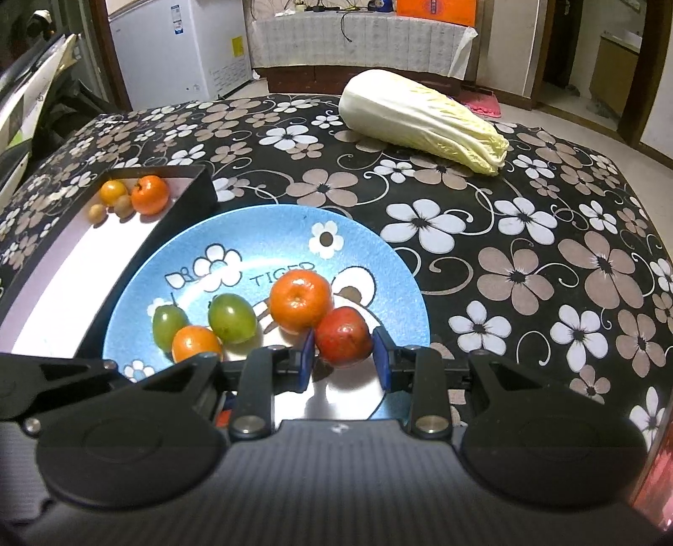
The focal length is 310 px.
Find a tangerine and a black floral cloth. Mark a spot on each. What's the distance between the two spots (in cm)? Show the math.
Tangerine: pixel (300, 298), depth ~ 17.6 cm
Black floral cloth: pixel (543, 264), depth ~ 23.4 cm
Difference in the image plane ~ 20.1 cm
Depth difference = 23.4 - 17.6 = 5.8 cm
Distance = sqrt(difference in the image plane**2 + depth difference**2) = sqrt(20.1**2 + 5.8**2) = 20.9 cm
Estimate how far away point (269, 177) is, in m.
0.33
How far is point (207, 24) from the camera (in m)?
1.35
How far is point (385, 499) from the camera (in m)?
0.04
